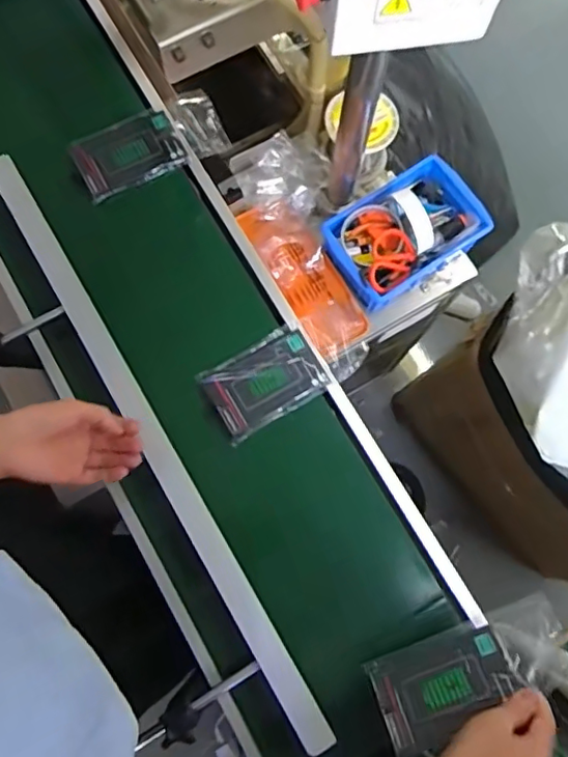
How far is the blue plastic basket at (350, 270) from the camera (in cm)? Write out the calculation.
Opposite edges: (339, 272), (467, 185)
Actual span ≈ 21.6 cm
Apparent span = √((467 - 339)² + (272 - 185)²) = 155 px
Focal length ≈ 590 px
Distance = focal length × actual span / apparent span = 590 × 21.6 / 155 = 82.2 cm
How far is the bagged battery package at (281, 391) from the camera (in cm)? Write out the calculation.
Opposite edges: (223, 425), (364, 344)
Actual span ≈ 19.9 cm
Apparent span = √((364 - 223)² + (425 - 344)²) = 163 px
Distance = focal length × actual span / apparent span = 590 × 19.9 / 163 = 72.0 cm
